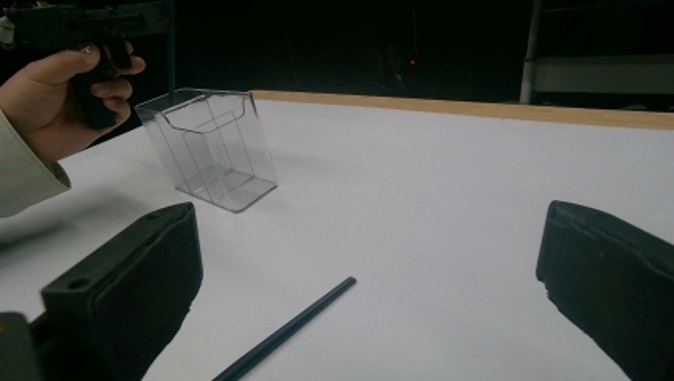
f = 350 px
pixel [104, 265] z distance from camera = 56mm
pixel [542, 124] z distance from camera = 393mm
pixel [457, 305] z distance from camera = 213mm
pixel [340, 351] z distance from camera = 199mm
pixel [360, 105] z distance from camera = 608mm
